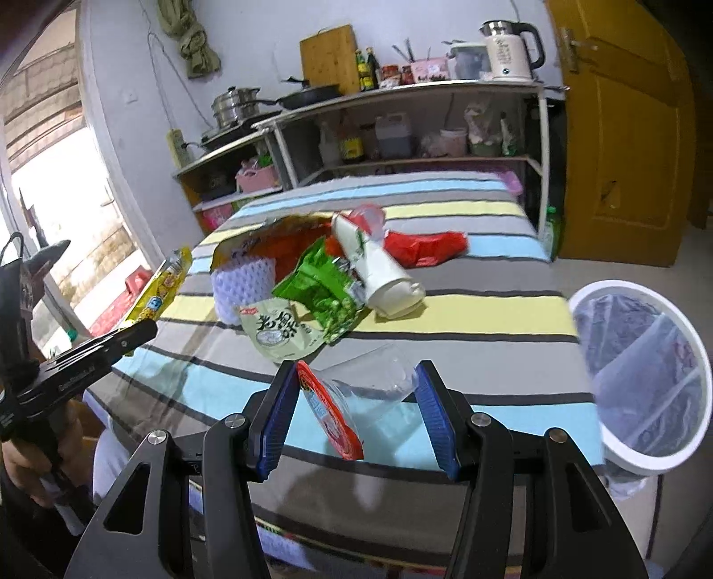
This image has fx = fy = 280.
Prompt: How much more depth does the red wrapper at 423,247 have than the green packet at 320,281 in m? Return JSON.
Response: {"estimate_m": 0.057}

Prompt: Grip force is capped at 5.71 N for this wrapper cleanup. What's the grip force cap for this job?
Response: The grip force cap is 5.71 N.

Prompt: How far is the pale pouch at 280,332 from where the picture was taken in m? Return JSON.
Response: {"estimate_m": 0.218}

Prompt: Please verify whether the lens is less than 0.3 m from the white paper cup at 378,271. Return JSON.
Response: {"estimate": true}

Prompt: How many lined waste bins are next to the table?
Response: There is one lined bin.

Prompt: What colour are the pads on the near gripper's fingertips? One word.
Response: Blue

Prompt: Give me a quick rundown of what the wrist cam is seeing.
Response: A gripper is holding a clear plastic wrapper with a red strip over a striped tablecloth, with a pile of crumpled packaging behind it. A lined white bin stands on the right, and shelves with kitchen items run along the back. On the left, a hand holds another gripper tool with a yellow packet at its tip.

